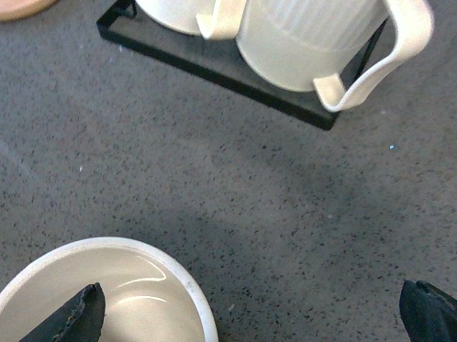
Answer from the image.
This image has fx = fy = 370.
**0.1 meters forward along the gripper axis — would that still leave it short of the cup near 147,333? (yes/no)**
No

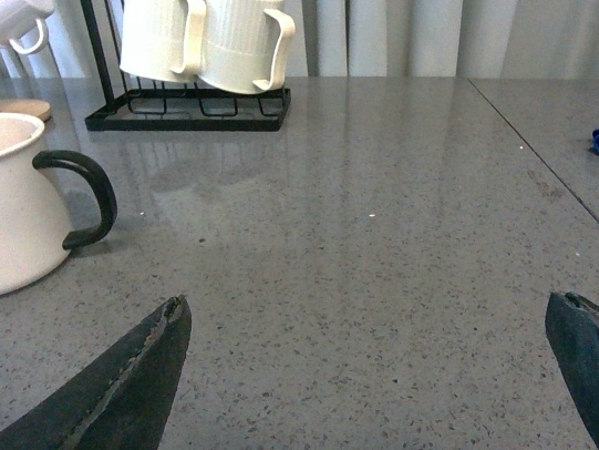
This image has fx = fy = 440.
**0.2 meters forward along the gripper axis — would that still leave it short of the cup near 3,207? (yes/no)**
No

